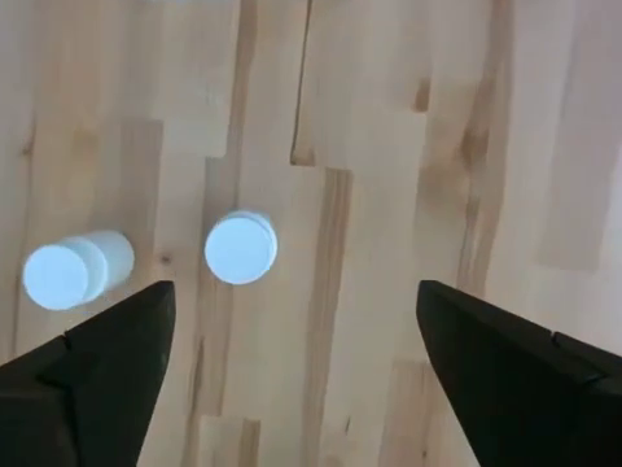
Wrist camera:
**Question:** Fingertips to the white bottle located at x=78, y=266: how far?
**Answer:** About 15.8 centimetres from the white bottle located at x=78, y=266.

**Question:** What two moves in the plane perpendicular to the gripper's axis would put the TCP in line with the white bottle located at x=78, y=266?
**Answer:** In the tool frame, pointing the fingers straight at the white bottle located at x=78, y=266 calls for a shift of 11.0 centimetres to the left and 3.9 centimetres down.

